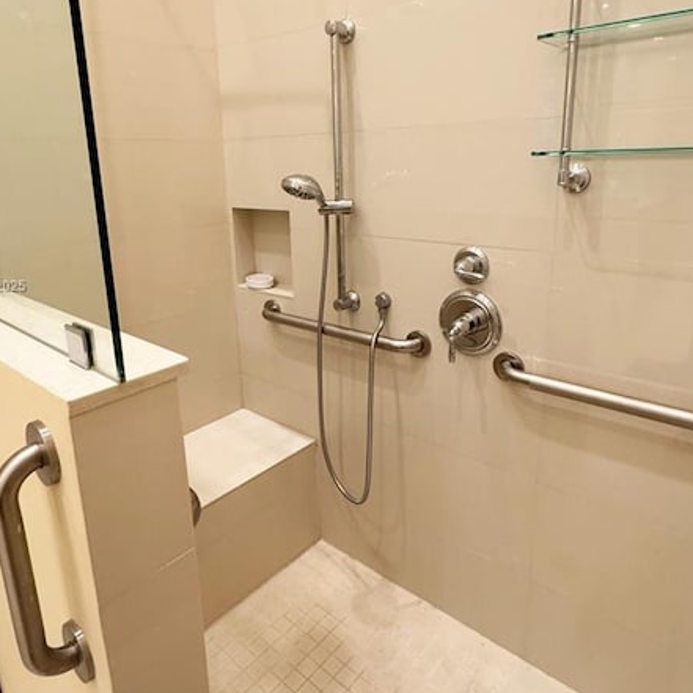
The chrome grab bar located at [21, 560] or the spot at [623, 553], which one's closer? Tell me briefly.
The nearer one is the chrome grab bar located at [21, 560].

Give the depth of the shower hose relative to the camera. Tell me briefly.
It's about 1.64 meters away.

How far does the camera sit from the white countertop ledge? Tell me briefly.
0.81 meters, roughly.

Any idea how far the shower hose located at [368, 387] is from the white countertop ledge located at [55, 362]? Tell me briefly.
That's roughly 0.96 meters.

Between the spot at [451, 373] and the spot at [407, 398], how far is it? Tell me briefly.
Roughly 0.15 meters.

Could you work out the distance between the spot at [206, 415] and the chrome grab bar located at [21, 560]? Tell me briefly.
I get 1.20 meters.

Is the spot at [206, 415] farther from the camera than the spot at [407, 398], or is it the other way around? Tell me briefly.
That would be the spot at [206, 415].

